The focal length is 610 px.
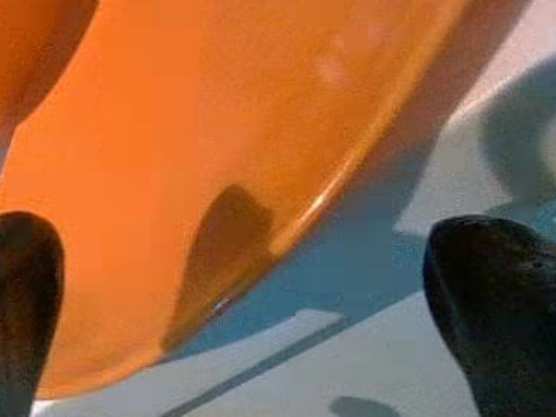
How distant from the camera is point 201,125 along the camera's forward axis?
0.148 metres

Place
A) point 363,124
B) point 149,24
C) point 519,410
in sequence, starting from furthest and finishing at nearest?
point 149,24 → point 363,124 → point 519,410

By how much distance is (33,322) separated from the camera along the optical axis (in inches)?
3.27

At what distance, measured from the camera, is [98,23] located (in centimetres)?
23.5

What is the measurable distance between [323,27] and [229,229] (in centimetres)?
4.4

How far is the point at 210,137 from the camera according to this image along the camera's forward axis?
0.466ft

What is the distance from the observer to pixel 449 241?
0.100m

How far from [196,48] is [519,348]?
0.384ft

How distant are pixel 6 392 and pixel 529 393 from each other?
6.4 centimetres

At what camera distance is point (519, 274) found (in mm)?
83

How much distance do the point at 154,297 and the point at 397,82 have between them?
71 millimetres

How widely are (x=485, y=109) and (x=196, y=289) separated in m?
0.063

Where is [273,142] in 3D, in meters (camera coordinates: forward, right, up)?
(0.120, -0.001, 0.013)

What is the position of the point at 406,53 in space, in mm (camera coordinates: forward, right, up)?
(98, 20, 24)

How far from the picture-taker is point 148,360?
0.399 feet

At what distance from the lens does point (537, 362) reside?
7.6cm

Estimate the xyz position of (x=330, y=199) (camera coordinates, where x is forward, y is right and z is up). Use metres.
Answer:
(0.103, 0.008, 0.002)

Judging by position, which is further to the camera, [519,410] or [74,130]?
[74,130]

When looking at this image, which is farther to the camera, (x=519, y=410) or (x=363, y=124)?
(x=363, y=124)

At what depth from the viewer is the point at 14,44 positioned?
23.6cm

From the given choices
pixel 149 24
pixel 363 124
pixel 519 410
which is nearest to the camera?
pixel 519 410

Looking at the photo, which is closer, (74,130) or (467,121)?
(467,121)
